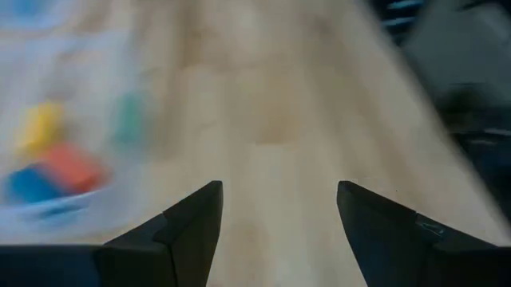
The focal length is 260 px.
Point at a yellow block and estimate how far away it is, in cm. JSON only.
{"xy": [40, 135], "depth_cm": 25.9}
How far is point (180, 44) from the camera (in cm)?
39.4
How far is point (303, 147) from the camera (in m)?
0.29
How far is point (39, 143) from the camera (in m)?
0.26
